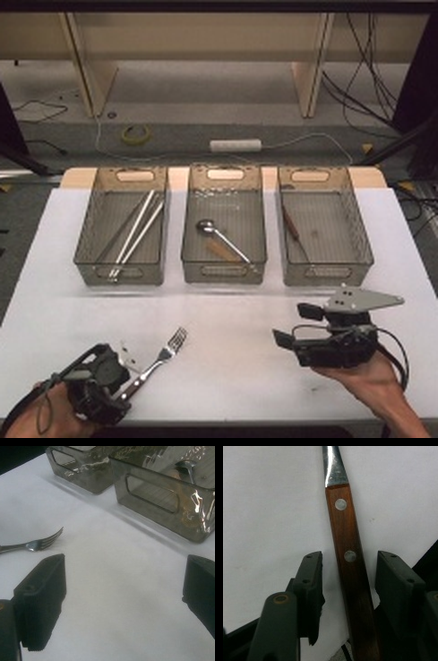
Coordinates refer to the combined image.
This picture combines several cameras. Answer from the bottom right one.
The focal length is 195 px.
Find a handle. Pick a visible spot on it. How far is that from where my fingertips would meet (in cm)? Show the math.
Where the fingertips would meet: pixel (350, 566), depth ≈ 11.4 cm
Handle: pixel (350, 580), depth ≈ 9.1 cm
Ahead = object depth - fingertip depth = 9.1 - 11.4 = -2.3 cm
Right of the fingertips ≈ -0.2 cm
Down from the fingertips ≈ 0.5 cm
Total distance = sqrt(ahead^2 + right^2 + down^2) = sqrt((-2.3)^2 + (-0.2)^2 + 0.5^2) = 2.4 cm
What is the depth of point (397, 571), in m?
0.08
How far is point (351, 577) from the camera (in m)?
0.09
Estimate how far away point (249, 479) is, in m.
0.11
